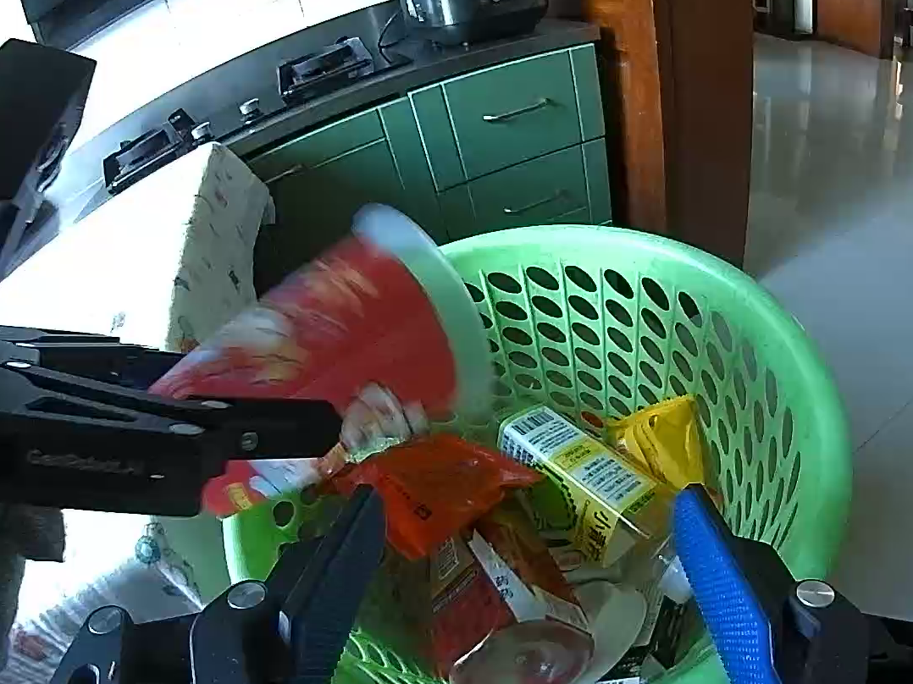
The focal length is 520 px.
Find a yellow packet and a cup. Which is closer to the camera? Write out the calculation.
Yellow packet: pixel (655, 436), depth ≈ 29.9 cm
Cup: pixel (350, 343), depth ≈ 16.3 cm
Compare the depths: 16.3 < 29.9
Closer to the camera: cup
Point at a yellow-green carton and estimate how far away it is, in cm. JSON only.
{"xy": [587, 478], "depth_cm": 29.1}
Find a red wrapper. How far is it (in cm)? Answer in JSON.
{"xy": [434, 487], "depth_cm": 26.0}
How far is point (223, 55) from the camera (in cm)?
100.6
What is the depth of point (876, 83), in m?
2.776
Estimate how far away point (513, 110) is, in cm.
93.0
